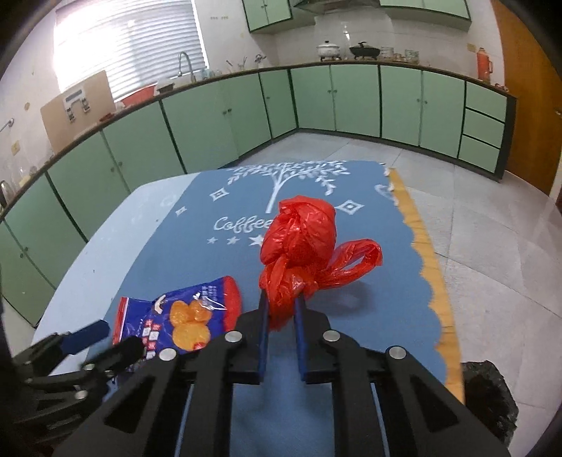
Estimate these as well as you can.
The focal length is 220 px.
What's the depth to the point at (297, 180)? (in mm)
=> 303 mm.
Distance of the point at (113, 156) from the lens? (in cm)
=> 95.9 cm.
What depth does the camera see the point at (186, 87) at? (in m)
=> 1.113 m.
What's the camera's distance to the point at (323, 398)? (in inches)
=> 4.2 in.
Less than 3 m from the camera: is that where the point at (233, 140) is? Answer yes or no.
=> Yes.
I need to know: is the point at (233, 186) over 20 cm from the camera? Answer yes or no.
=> Yes.
